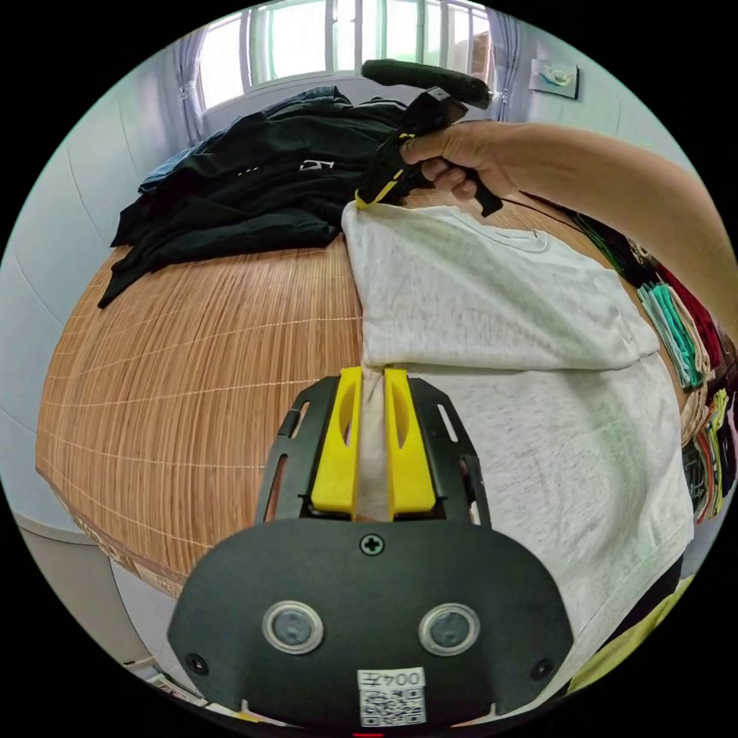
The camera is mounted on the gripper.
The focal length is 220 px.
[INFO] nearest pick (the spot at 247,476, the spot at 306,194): spot at 247,476
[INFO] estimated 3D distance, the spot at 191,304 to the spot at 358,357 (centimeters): 31.5
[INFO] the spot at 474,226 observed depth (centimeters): 37.8
